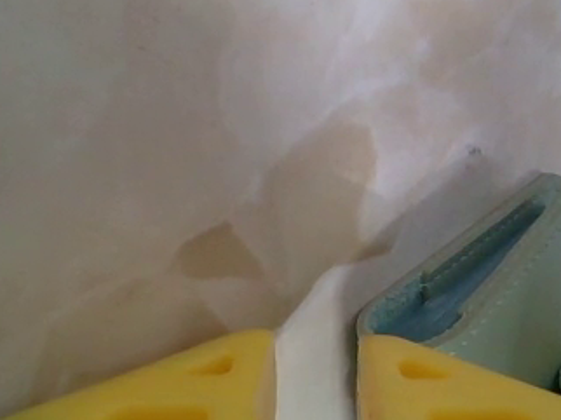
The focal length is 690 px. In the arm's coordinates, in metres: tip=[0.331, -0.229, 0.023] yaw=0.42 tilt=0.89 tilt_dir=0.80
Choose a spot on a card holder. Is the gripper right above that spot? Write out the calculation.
Card holder: pixel (523, 258)
Spot straight below the gripper: (267, 343)
Error right in the image: about 0.052 m
Error up in the image: about 0.002 m
Image right, in the arm's axes = (cos(yaw), sin(yaw)) = (cos(0.42), sin(0.42)) = (0.913, 0.408)
Image up, in the arm's axes = (-sin(yaw), cos(yaw)) = (-0.408, 0.913)
Move = error right * image right + error up * image up = 0.052 * (0.913, 0.408) + 0.002 * (-0.408, 0.913) = (0.047, 0.023) m
Target = tip + move = (0.331, -0.229) + (0.047, 0.023) = (0.378, -0.206) m
Distance to move = sqrt(0.047^2 + 0.023^2) = 0.052 m
Lined up (within 0.02 m)? 0.052 >= 0.02, so no
